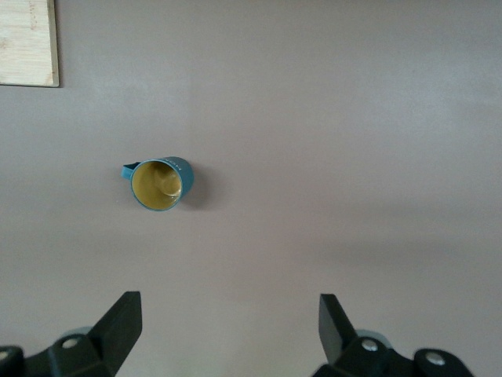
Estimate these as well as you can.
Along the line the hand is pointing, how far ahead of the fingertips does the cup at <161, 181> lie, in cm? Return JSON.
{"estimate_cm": 40.5}
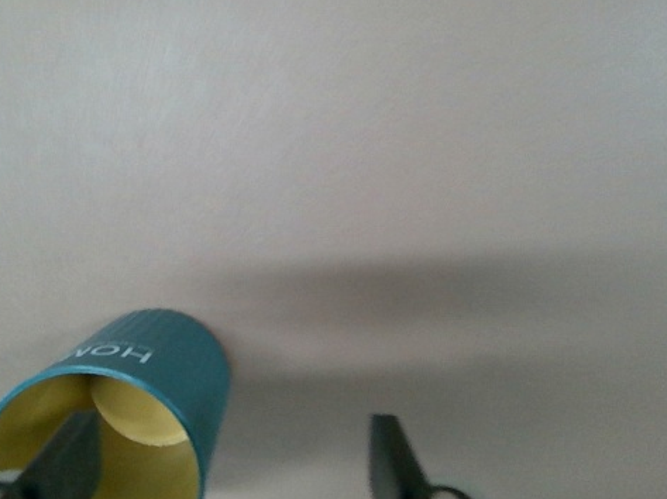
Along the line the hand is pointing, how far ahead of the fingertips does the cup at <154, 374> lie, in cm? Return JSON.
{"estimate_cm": 3.4}
